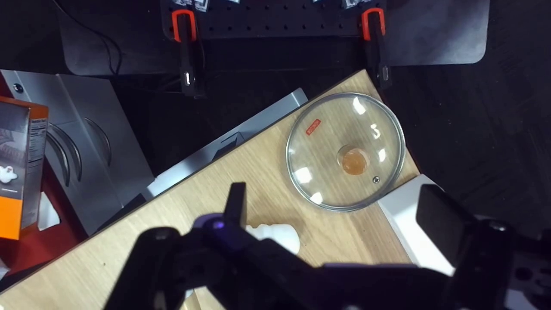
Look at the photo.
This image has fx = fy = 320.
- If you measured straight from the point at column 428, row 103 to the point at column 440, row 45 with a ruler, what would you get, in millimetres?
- Close to 963 millimeters.
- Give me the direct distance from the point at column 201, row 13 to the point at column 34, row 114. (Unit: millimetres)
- Somewhere around 391 millimeters.
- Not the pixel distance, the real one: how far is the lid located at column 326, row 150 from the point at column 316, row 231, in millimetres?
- Estimated: 129 millimeters.
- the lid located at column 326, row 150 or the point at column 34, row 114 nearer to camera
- The lid located at column 326, row 150 is in front.
